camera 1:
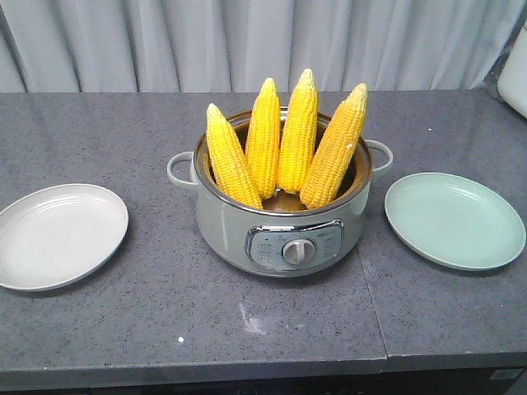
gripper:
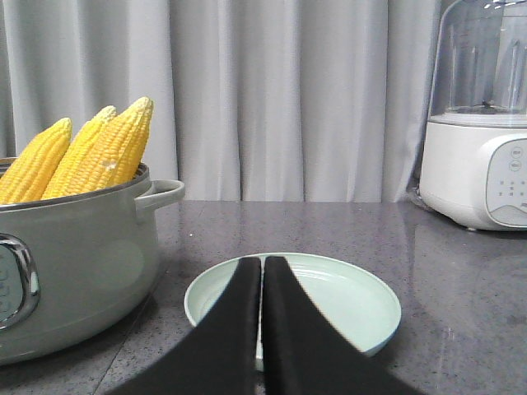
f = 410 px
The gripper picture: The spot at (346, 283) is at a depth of 0.44 m.
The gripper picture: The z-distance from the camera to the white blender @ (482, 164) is 0.61 m.
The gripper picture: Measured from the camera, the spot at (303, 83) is 0.79 m away.
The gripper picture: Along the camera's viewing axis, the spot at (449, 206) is 0.67 m out.
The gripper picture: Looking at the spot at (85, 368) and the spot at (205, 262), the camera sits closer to the spot at (85, 368).
